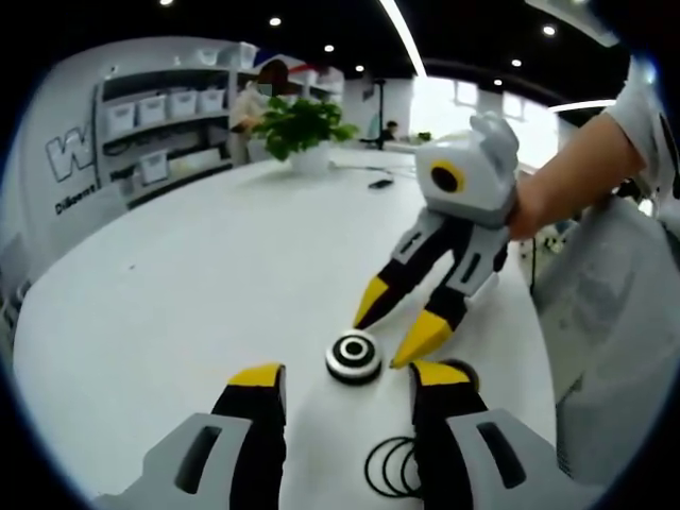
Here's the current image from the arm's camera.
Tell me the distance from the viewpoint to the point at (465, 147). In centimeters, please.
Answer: 12.3 centimeters
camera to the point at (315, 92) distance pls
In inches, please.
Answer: 119.6 inches
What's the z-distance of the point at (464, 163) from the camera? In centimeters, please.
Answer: 12.7 centimeters
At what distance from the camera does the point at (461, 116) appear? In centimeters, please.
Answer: 341.9 centimeters
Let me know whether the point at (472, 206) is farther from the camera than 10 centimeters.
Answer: Yep
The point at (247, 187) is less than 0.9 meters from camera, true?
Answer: Yep
